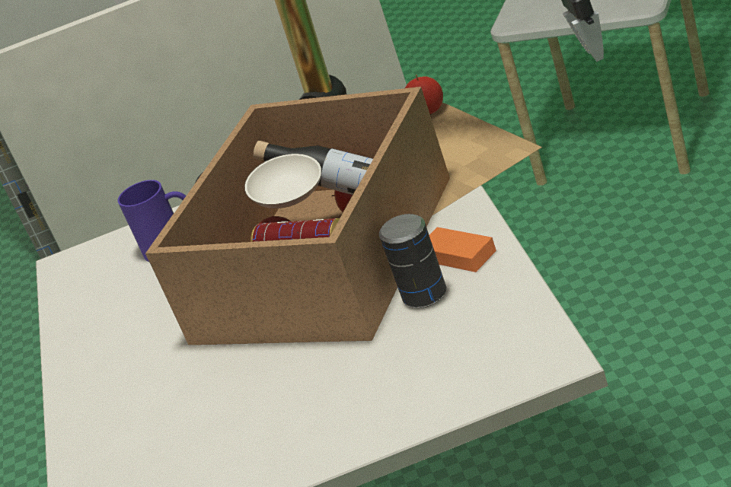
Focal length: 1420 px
Q1. Distance of the can at x=413, y=260 from the lens, in centimeters? Return JSON.
A1. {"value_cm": 195}

Q2. What's the range from the camera to the box at x=461, y=249, in centimeters? Return JSON.
A2. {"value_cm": 205}

Q3. How much farther from the camera is pixel x=335, y=147 than pixel x=297, y=303, in centimeters? Return JSON.
A3. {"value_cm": 31}

